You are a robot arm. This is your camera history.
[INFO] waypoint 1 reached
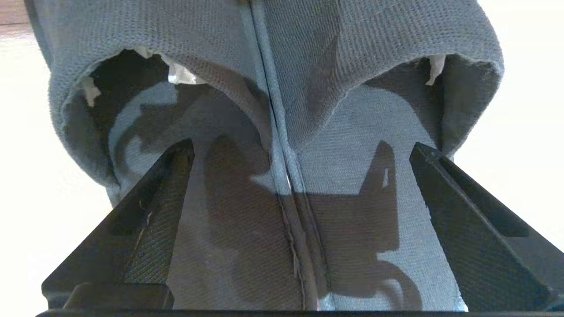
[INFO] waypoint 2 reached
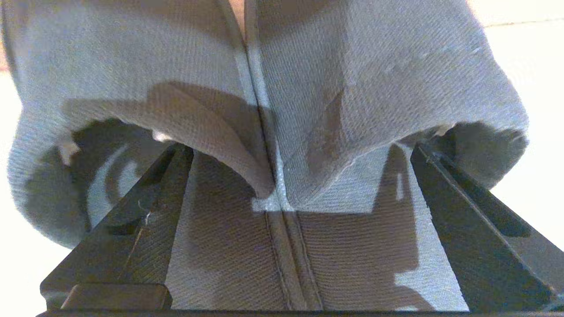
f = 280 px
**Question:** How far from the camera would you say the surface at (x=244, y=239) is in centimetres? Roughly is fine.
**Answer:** 12 cm

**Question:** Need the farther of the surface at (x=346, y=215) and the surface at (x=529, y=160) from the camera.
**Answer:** The surface at (x=529, y=160)

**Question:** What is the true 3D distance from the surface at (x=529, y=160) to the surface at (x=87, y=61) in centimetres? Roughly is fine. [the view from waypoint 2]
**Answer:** 21 cm

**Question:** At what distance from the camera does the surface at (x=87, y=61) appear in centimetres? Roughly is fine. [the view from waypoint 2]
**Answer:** 9 cm

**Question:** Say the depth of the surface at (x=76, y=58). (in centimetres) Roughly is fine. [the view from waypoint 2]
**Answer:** 9 cm

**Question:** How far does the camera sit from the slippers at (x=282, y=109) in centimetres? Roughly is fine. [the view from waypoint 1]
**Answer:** 13 cm

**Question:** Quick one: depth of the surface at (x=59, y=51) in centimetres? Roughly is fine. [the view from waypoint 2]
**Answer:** 9 cm

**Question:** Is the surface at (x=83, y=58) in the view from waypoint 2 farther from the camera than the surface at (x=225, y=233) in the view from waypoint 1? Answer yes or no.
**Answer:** No

